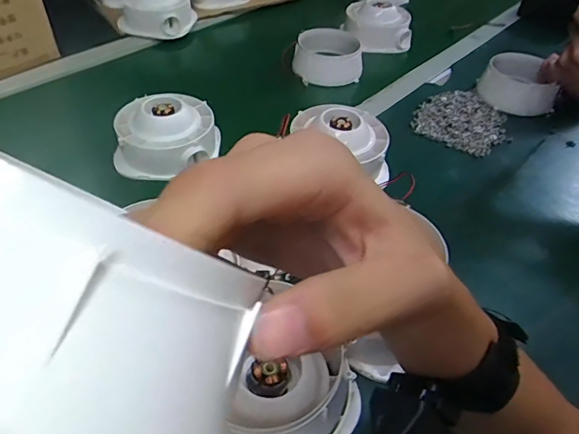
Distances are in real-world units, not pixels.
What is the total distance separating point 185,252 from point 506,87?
735mm

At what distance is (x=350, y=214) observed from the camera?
0.139 metres

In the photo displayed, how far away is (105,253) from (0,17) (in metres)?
0.775

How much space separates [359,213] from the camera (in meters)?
0.140

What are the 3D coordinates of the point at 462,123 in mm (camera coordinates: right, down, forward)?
(264, -142, 678)

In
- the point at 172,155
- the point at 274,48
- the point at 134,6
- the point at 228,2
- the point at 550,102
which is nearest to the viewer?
the point at 172,155

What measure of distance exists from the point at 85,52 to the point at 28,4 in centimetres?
11.7

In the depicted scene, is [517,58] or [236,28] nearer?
[517,58]

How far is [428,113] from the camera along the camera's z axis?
27.64 inches

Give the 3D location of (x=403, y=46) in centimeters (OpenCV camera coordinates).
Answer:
(22.6, -33.6, 88.1)

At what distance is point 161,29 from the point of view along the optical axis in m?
0.828

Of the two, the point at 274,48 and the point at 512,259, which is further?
the point at 274,48

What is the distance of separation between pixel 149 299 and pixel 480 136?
0.669m

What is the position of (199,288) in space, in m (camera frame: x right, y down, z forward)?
(-0.018, 0.015, 0.092)

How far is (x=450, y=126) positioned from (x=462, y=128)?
0.71 inches

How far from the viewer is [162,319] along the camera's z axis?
0.086m

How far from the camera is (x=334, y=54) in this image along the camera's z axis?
2.607ft

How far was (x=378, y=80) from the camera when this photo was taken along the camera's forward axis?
36.24 inches

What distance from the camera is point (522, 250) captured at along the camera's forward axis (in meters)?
0.601

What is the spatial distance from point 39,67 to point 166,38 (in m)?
0.224

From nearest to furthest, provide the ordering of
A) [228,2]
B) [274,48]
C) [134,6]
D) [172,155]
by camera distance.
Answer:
[172,155] < [134,6] < [228,2] < [274,48]

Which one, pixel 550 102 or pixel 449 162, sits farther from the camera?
pixel 550 102

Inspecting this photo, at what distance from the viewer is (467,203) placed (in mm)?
615
